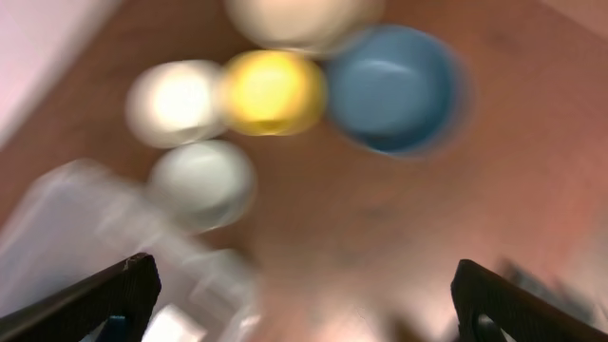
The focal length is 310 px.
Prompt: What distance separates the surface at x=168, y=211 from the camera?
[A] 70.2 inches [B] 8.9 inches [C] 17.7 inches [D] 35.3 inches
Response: C

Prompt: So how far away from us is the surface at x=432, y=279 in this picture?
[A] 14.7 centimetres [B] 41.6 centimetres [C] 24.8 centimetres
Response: B

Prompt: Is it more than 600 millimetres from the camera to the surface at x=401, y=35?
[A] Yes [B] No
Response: B

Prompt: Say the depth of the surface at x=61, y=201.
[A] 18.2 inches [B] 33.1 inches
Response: A

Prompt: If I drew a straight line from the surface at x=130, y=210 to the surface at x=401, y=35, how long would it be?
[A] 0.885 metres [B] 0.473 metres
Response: B

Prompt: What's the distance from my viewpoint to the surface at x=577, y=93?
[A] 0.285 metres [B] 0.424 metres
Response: B

